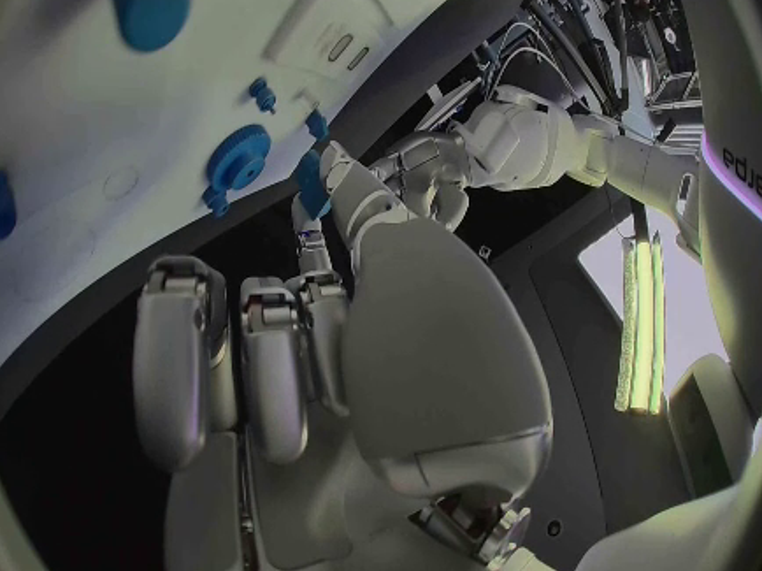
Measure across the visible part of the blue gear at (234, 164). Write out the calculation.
Physical size ≈ 5.8 cm
Edges: (212, 187), (266, 132)
Size in the image = √((266 − 212)² + (187 − 132)²) = 77 px
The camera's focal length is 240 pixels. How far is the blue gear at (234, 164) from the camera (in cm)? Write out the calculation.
Depth = focal length × physical size ÷ size in the image = 240 × 5.8 ÷ 77 = 18.1 cm
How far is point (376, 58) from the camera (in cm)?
21.9
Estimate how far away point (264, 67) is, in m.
0.127
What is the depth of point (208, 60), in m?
0.088
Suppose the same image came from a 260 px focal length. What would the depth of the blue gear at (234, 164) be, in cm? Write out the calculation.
Depth = focal length × physical size ÷ size in the image = 260 × 5.8 ÷ 77 = 19.6 cm
